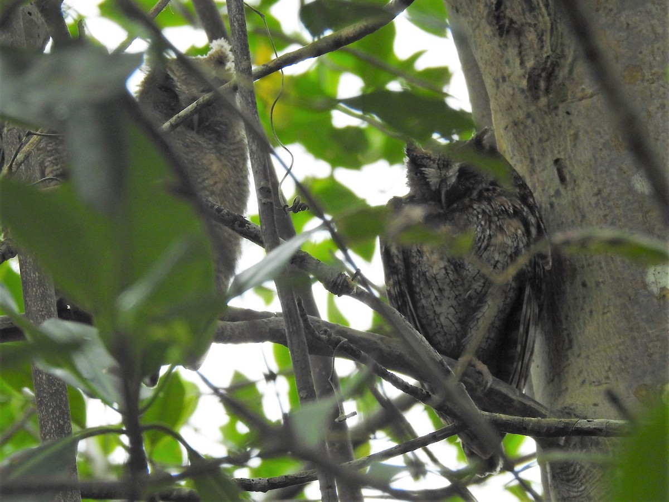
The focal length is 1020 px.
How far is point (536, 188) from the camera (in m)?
0.590
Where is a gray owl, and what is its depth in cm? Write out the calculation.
Location: (459, 279)
Endpoints: (451, 145), (499, 466)
Span in the image = √((499 - 451)² + (466 - 145)²) = 325 px
True span ≈ 21.5 cm
Depth = focal length × true span / span in the image = 1020 × 21.5 / 325 = 67.5 cm
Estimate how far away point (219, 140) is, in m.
0.772
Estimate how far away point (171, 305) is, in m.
0.324
